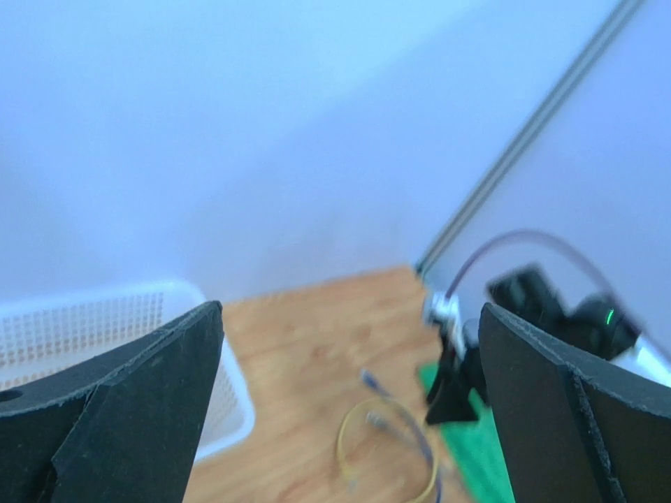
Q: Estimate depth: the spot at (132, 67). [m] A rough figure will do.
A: 0.49 m.
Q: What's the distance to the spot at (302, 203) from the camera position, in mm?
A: 801 mm.
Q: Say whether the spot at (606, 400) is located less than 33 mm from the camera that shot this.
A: Nope.
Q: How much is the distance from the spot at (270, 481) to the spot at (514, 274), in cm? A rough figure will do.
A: 44 cm.
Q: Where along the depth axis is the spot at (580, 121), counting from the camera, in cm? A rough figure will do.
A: 94 cm.
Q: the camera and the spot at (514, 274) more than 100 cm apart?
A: Nope.
